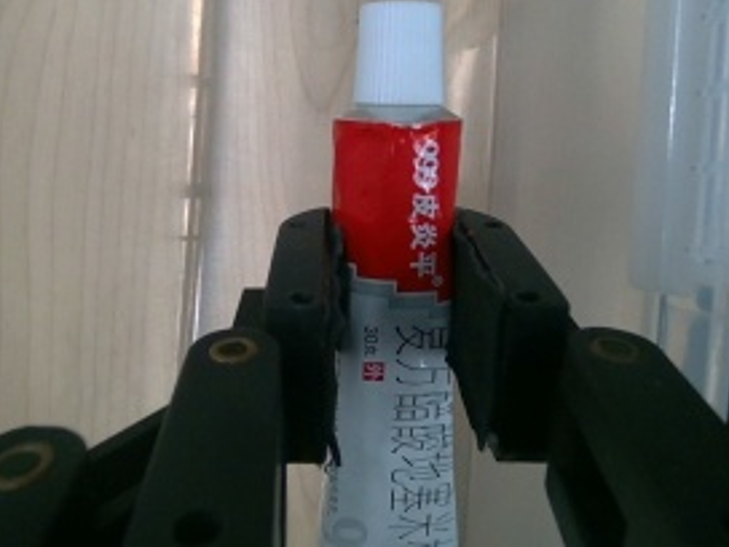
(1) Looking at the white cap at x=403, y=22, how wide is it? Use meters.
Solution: 0.014 m
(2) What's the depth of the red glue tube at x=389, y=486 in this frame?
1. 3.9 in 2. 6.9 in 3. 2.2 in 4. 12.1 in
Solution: 1
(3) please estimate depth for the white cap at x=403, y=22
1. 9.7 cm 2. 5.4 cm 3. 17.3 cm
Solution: 1
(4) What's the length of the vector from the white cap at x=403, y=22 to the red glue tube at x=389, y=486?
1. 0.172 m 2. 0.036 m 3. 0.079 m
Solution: 3
